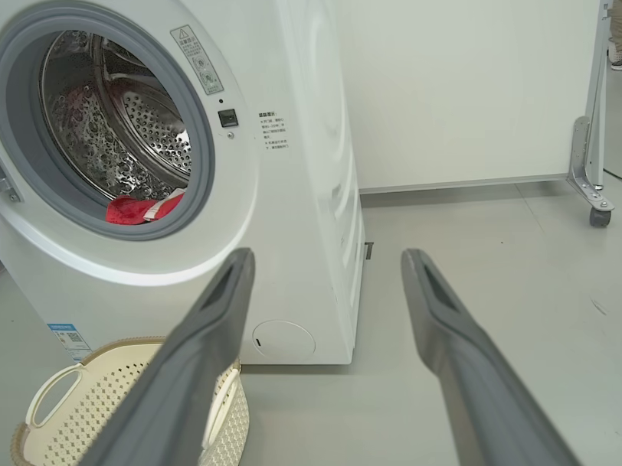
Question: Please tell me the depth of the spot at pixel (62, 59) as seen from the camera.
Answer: The depth is 542 mm.

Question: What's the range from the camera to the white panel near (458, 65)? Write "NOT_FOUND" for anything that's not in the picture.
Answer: Approximately 821 mm.

